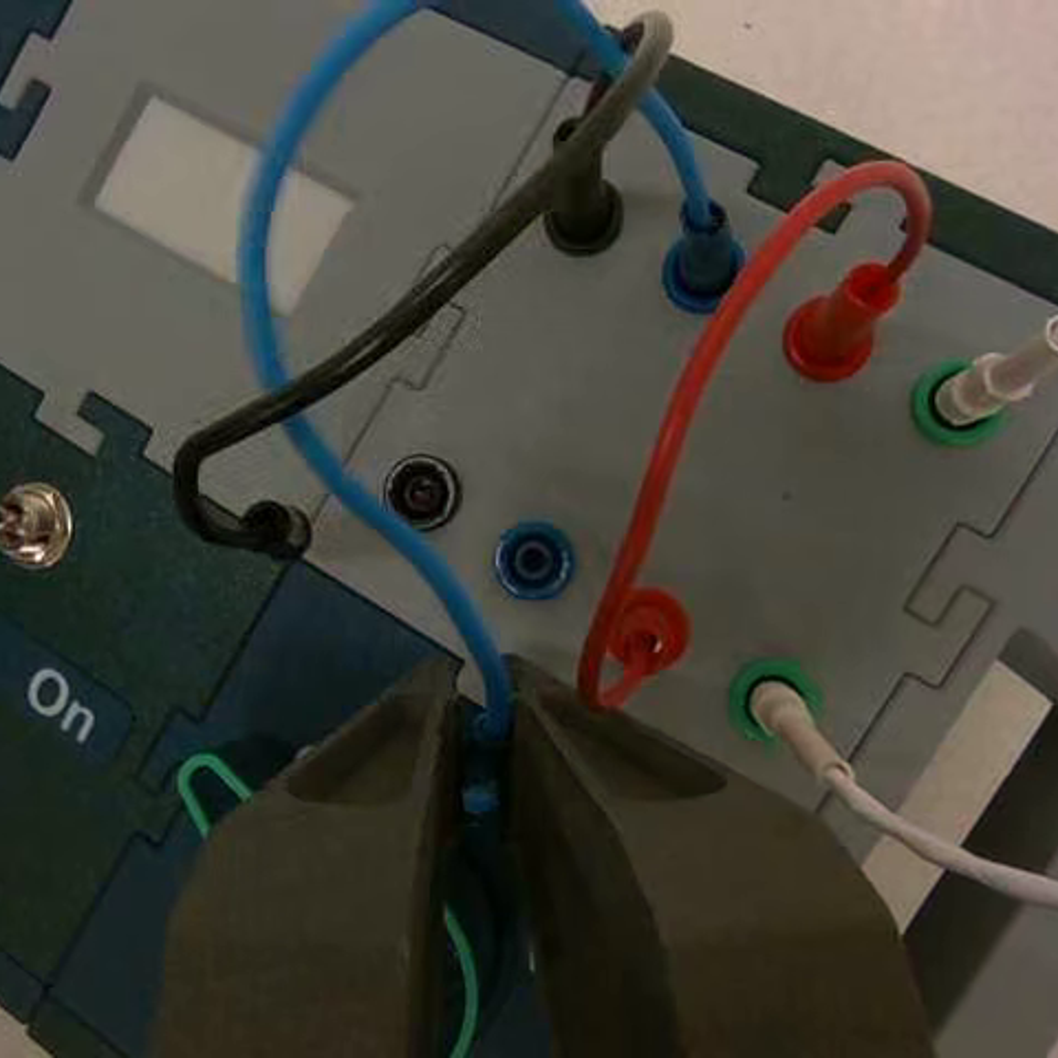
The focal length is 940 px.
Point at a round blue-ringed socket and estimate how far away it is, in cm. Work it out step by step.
Position in the image: (536, 558)
Opposite edges: (494, 562), (574, 562)
Size in pixels = 574 - 494 = 80 px
Physical size ≈ 1.4 cm
Distance = focal length × physical size / size in pixels = 940 × 1.4 / 80 = 16.4 cm
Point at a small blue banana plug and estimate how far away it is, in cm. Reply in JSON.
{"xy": [481, 772], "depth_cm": 12.9}
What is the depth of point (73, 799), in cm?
18.2
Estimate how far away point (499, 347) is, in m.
0.167
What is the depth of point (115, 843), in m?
0.180
